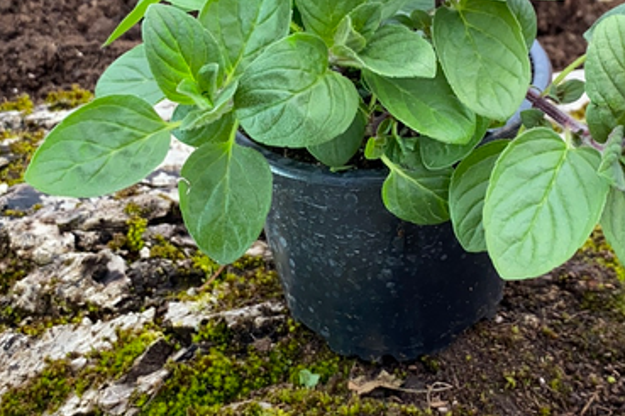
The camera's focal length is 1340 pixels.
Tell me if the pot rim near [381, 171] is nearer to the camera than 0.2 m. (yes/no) No
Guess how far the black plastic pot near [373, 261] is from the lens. 0.489 m
